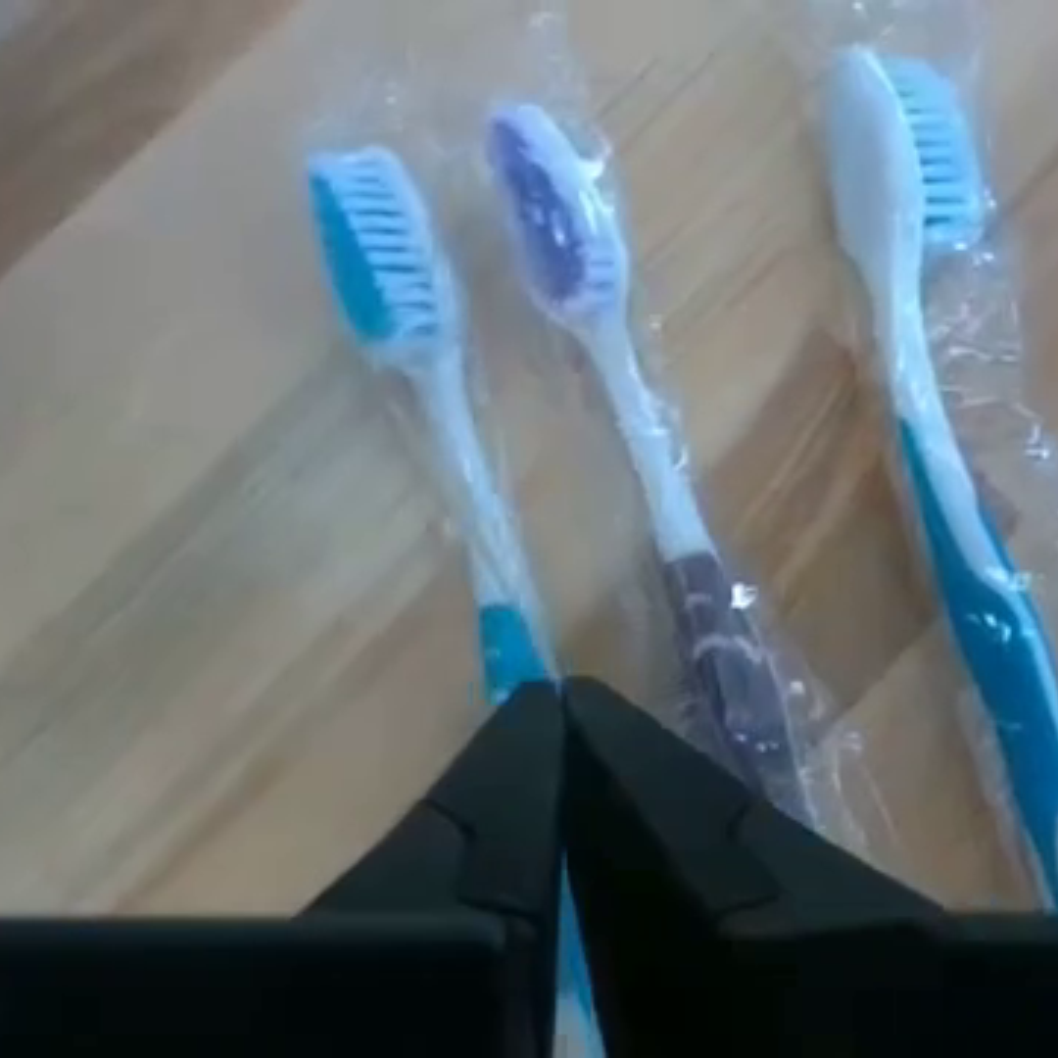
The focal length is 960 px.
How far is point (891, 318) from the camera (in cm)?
13.4
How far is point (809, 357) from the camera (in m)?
0.136
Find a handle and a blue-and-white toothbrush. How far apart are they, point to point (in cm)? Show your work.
Handle: pixel (745, 686), depth ~ 13.0 cm
Blue-and-white toothbrush: pixel (392, 274), depth ~ 12.2 cm
Offset across the image ~ 7.2 cm
Depth offset = 13.0 - 12.2 = 0.8 cm
Total distance = sqrt(offset across the image**2 + depth offset**2) = sqrt(7.2**2 + 0.8**2) = 7.2 cm
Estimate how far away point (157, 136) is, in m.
0.142
